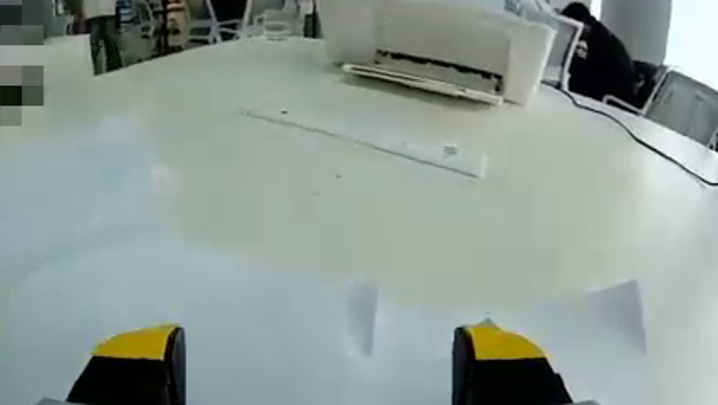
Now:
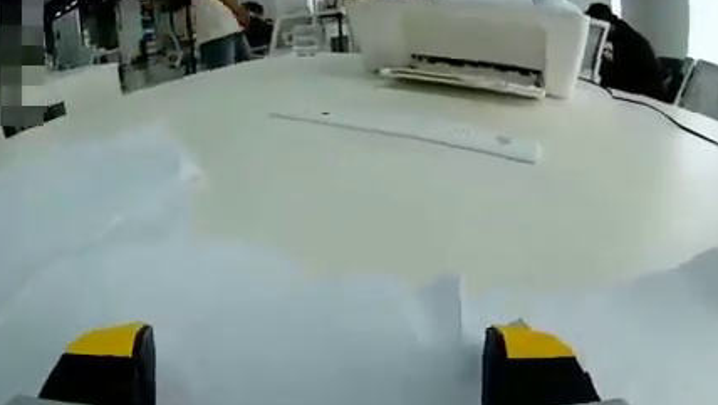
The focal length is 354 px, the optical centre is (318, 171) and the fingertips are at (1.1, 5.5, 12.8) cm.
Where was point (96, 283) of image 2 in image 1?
[79, 281]
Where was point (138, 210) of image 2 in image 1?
[112, 209]
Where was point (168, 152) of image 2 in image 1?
[139, 148]
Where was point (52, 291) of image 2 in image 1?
[41, 290]
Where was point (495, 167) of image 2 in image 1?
[438, 178]
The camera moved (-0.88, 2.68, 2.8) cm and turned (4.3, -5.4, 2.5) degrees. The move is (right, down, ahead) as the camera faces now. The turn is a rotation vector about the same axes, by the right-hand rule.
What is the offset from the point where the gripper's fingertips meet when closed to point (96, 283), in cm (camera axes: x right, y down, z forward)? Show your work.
Same point in image 1: (79, 281)
Lens distortion: too large to triangulate
Depth by eye ≈ 15.0 cm
Right of the camera ≈ -11.4 cm
Down from the camera ≈ 5.7 cm
From the fingertips = (right, down, depth) - fingertips = (-11.4, 5.7, 15.0) - (1.1, 5.5, 12.8) = (-12.5, 0.2, 2.2) cm
Between the fingers? no
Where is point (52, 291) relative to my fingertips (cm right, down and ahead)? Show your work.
Same point in image 1: (41, 290)
Lens distortion: too large to triangulate
Depth by eye ≈ 14.1 cm
Right of the camera ≈ -14.1 cm
Down from the camera ≈ 6.4 cm
From the fingertips = (right, down, depth) - fingertips = (-14.1, 6.4, 14.1) - (1.1, 5.5, 12.8) = (-15.2, 0.9, 1.3) cm
Between the fingers? no
